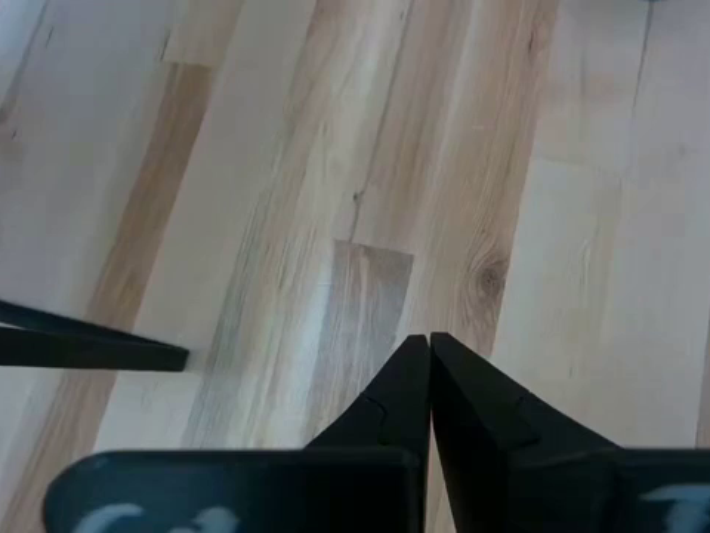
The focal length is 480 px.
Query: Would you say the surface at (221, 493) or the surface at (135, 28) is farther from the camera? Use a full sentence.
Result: Checking the surface at (221, 493) against the surface at (135, 28), the farther from the camera turns out to be the surface at (135, 28).
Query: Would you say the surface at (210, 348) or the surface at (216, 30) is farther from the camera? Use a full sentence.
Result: Checking the surface at (210, 348) against the surface at (216, 30), the farther from the camera turns out to be the surface at (216, 30).
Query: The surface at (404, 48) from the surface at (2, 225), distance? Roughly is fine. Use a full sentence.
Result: From the surface at (404, 48) to the surface at (2, 225) it is 244 mm.
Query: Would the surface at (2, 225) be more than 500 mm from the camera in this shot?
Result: no
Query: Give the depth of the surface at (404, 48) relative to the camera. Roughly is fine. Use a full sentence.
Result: Looking through the camera, the surface at (404, 48) is about 255 mm away.
